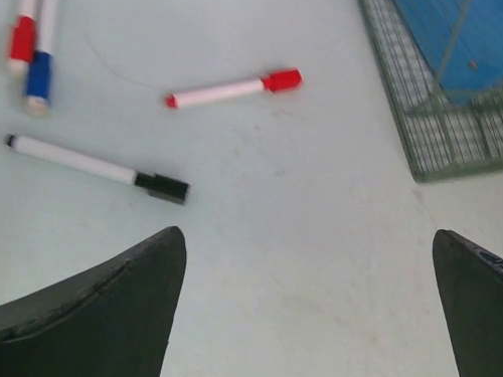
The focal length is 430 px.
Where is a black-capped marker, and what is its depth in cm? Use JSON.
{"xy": [94, 167], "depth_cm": 25.7}
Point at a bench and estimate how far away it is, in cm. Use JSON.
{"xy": [305, 247], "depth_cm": 30.7}
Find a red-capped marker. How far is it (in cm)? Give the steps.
Pixel: (229, 91)
Edge pixels: (163, 100), (301, 77)
Size in the image = √((301 - 163)² + (100 - 77)²) = 140 px
True size ≈ 10.5 cm
Depth = focal length × true size / size in the image = 430 × 10.5 / 140 = 32.2 cm
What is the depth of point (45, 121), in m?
0.26
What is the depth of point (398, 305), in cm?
32.4
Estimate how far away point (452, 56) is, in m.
0.39
